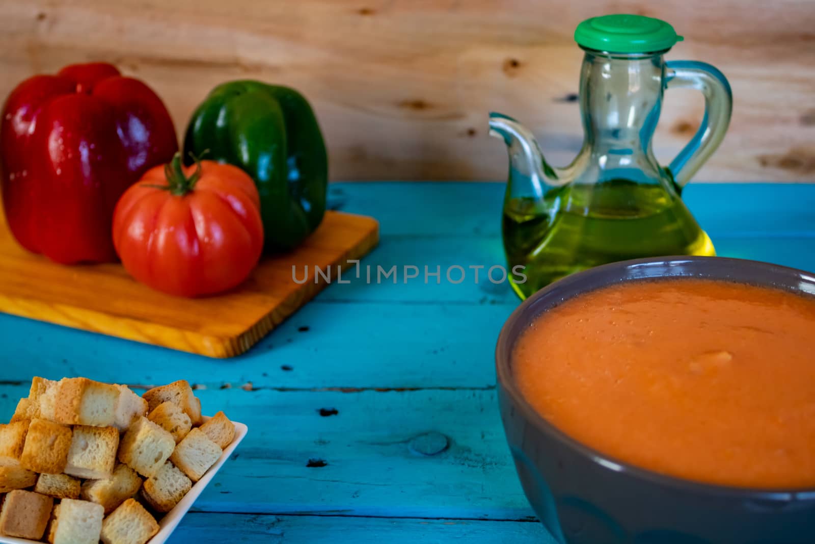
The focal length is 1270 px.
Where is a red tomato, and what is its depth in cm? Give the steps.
Position in the image: (190, 228)
Opposite edges: (113, 237), (260, 219)
Apparent size = sqrt((260 - 113)**2 + (237 - 219)**2) = 148 px
True size ~ 8.5 cm
Distance = focal length * true size / apparent size = 1270 * 8.5 / 148 = 72.9 cm
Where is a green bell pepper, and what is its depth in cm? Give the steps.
Position in the image: (267, 152)
Opposite edges: (222, 84), (316, 228)
Apparent size = sqrt((316 - 222)**2 + (228 - 84)**2) = 172 px
True size ~ 10.7 cm
Distance = focal length * true size / apparent size = 1270 * 10.7 / 172 = 79.0 cm
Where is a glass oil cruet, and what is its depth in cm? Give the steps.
Position in the image: (609, 159)
Opposite edges: (526, 296), (676, 34)
Apparent size = sqrt((676 - 526)**2 + (296 - 34)**2) = 302 px
True size ~ 16.8 cm
Distance = focal length * true size / apparent size = 1270 * 16.8 / 302 = 70.6 cm
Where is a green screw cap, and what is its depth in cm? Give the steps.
Position in the image: (626, 34)
Opposite edges: (574, 32), (684, 38)
Apparent size = sqrt((684 - 574)**2 + (38 - 32)**2) = 110 px
True size ~ 5.7 cm
Distance = focal length * true size / apparent size = 1270 * 5.7 / 110 = 65.8 cm
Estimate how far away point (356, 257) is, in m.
0.815
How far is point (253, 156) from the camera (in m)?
0.781
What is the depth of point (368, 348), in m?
0.708
